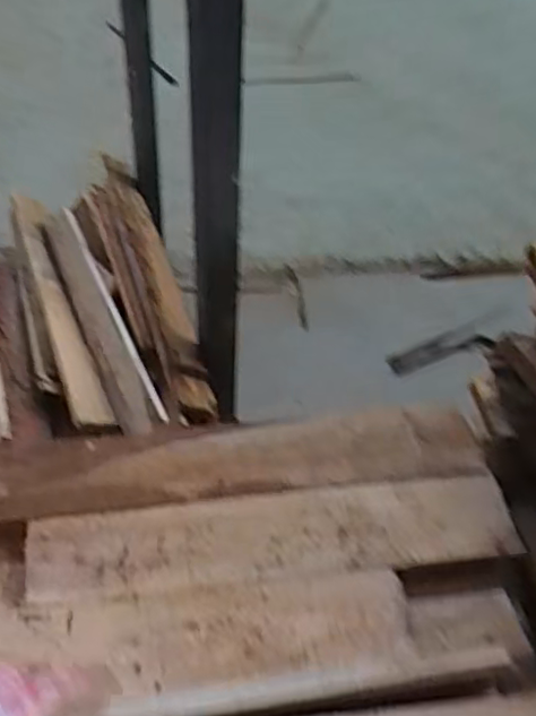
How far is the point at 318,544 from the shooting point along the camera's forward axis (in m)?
0.56

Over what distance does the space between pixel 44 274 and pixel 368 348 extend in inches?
27.16

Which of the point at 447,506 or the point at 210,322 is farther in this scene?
the point at 210,322

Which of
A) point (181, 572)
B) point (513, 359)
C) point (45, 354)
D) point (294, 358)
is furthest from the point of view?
point (294, 358)

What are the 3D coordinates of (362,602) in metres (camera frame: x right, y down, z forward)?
(0.068, 0.175, 0.531)

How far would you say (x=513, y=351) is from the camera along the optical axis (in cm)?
63.2

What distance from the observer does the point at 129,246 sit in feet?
3.88

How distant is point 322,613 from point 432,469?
0.16 metres

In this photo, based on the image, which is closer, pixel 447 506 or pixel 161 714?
pixel 161 714

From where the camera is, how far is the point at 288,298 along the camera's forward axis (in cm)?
162.5

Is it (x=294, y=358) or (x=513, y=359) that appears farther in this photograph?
(x=294, y=358)

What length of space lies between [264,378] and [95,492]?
99.1 cm

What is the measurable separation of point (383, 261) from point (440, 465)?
1.14m

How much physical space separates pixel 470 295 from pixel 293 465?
111.2 centimetres

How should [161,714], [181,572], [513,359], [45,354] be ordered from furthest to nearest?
[45,354] > [513,359] > [181,572] > [161,714]

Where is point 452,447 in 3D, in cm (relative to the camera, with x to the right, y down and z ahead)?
(15.7, 7.5, 62.1)

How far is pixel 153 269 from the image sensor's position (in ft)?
3.77

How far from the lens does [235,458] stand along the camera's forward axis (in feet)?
1.98

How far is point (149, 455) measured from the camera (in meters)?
0.60

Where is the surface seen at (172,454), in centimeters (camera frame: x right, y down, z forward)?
(-8.0, 8.0, 60.4)

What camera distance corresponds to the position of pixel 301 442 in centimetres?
61.5

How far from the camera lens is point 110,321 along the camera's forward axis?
115.2 centimetres

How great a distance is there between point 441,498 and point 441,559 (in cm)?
5.3
